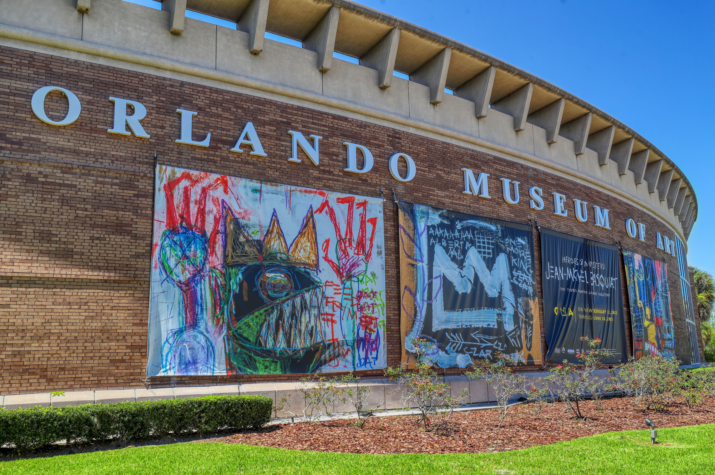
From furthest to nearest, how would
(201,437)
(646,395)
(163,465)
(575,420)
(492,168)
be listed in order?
(492,168) → (646,395) → (575,420) → (201,437) → (163,465)

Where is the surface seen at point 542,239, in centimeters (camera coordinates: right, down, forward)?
(623, 8, 1816)

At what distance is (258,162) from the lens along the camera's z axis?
13148 millimetres

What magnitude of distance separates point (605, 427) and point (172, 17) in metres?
12.9

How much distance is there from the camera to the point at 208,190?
1234 centimetres

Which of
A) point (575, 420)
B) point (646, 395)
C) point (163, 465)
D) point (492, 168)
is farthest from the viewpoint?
point (492, 168)

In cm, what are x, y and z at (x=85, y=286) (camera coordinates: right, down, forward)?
(-549, 98, 1086)

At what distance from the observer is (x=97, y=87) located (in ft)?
38.3

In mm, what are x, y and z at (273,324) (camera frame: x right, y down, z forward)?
(-1929, 2009, 12438)

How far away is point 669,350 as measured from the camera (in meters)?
23.8

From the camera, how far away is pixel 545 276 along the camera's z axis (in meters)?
18.0

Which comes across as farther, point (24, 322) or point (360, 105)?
point (360, 105)

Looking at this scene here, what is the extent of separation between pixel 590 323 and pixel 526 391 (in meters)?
5.60

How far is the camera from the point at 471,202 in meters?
16.7

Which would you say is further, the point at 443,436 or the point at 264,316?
the point at 264,316

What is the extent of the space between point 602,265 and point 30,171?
18.7 metres

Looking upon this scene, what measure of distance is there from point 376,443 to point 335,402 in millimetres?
3317

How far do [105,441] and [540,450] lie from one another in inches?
274

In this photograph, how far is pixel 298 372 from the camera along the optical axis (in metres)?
12.5

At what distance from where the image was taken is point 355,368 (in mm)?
13234

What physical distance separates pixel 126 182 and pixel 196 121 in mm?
2163

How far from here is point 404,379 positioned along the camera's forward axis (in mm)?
12945

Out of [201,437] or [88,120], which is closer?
[201,437]
